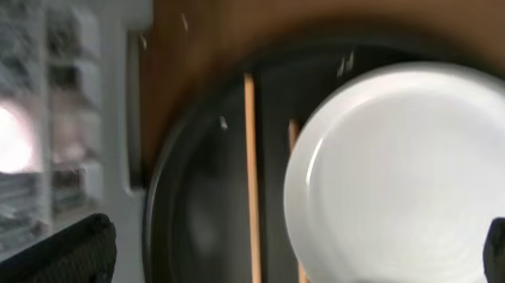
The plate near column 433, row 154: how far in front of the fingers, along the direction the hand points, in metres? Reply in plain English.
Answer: Approximately 0.152 metres.
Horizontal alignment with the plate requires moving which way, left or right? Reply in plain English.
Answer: Hmm, right.
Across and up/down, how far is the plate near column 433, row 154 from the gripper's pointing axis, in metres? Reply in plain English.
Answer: It's 0.091 metres to the right and 0.076 metres down in the gripper's frame.
